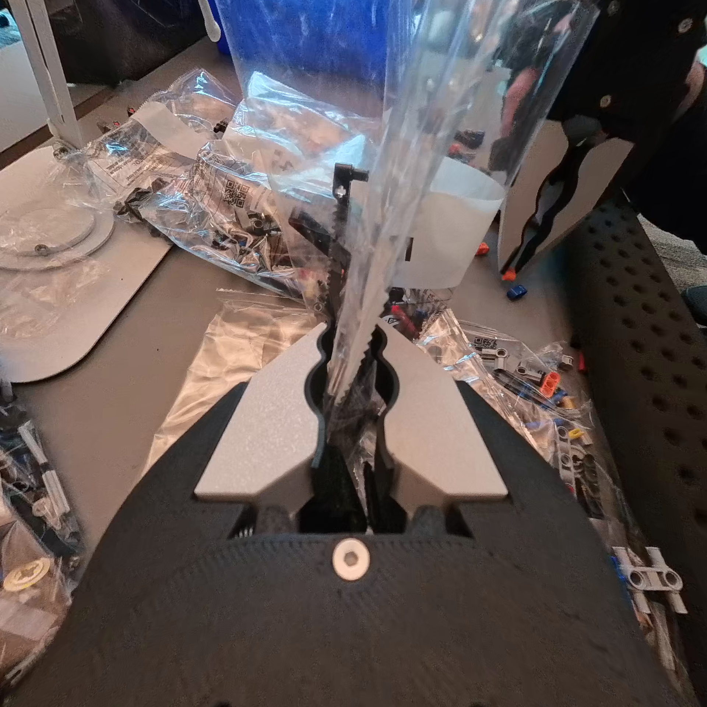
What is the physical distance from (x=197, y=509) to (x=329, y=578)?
3.1cm

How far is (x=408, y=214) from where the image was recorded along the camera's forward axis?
74 mm

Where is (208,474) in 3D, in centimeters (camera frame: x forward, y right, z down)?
(6.7, -3.3, 2.7)

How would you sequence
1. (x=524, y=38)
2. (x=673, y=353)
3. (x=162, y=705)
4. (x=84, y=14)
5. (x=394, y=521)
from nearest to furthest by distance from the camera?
(x=162, y=705)
(x=524, y=38)
(x=394, y=521)
(x=673, y=353)
(x=84, y=14)

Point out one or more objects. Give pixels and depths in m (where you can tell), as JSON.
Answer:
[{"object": "grey table", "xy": [115, 390], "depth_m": 0.174}, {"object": "opened bag", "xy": [535, 382], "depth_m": 0.205}, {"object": "clear bag", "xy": [413, 153]}]

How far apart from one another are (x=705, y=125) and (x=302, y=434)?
423 mm

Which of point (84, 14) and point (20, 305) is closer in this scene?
point (20, 305)

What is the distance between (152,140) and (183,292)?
0.170 metres

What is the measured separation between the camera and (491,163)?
11.9 centimetres

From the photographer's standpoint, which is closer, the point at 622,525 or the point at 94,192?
the point at 622,525

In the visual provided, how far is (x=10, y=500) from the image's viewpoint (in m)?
0.131

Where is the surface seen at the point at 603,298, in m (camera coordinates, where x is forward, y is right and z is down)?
(0.231, 0.194, -0.043)

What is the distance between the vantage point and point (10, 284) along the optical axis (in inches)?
7.67

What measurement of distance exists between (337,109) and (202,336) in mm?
245

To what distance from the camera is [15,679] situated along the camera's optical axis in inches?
4.11

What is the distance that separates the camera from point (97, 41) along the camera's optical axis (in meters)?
0.325

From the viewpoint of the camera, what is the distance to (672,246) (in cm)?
164.5

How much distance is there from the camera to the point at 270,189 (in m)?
0.212
